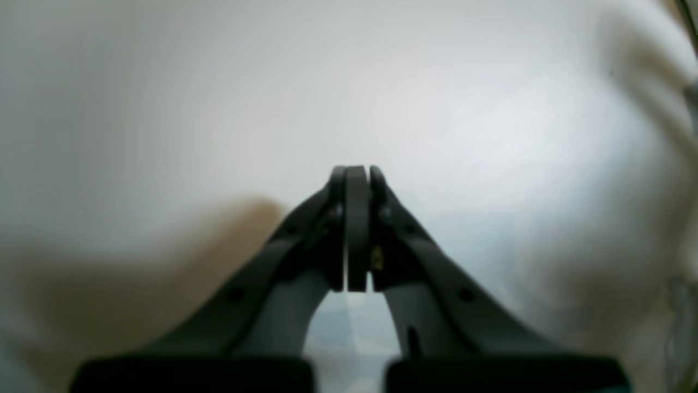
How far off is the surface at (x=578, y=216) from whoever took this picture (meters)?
Approximately 0.183 m.
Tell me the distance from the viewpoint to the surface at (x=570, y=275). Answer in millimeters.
Approximately 184 mm.
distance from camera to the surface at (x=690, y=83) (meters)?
Approximately 0.177 m.
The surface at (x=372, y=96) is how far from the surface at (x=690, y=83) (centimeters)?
Approximately 19.5 cm.
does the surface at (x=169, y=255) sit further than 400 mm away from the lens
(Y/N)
N.
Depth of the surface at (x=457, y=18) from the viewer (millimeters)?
Approximately 178 mm.
